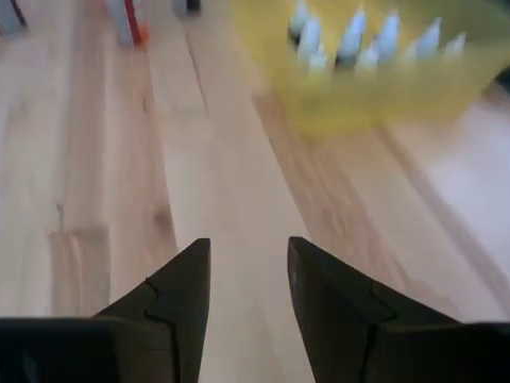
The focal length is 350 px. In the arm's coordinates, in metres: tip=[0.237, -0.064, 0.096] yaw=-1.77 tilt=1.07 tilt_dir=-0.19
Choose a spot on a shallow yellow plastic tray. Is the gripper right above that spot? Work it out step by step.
Shallow yellow plastic tray: pixel (473, 64)
Going straight down, the gripper lands at: (240, 354)
Offset right in the image ≈ 0.179 m
Offset up in the image ≈ 0.186 m
Image right, in the arm's axes = (cos(yaw), sin(yaw)) = (cos(-1.77), sin(-1.77)) = (-0.198, -0.980)
Image up, in the arm's axes = (-sin(yaw), cos(yaw)) = (0.980, -0.198)
Move = offset right · image right + offset up · image up = 0.179 · (-0.198, -0.980) + 0.186 · (0.980, -0.198) = (0.147, -0.212) m
Target = tip + move = (0.237, -0.064) + (0.147, -0.212) = (0.384, -0.276) m
Length of the move = √(0.147² + (-0.212)²) = 0.258 m
Lined up (within 0.02 m)? 0.258 ≥ 0.02, so no
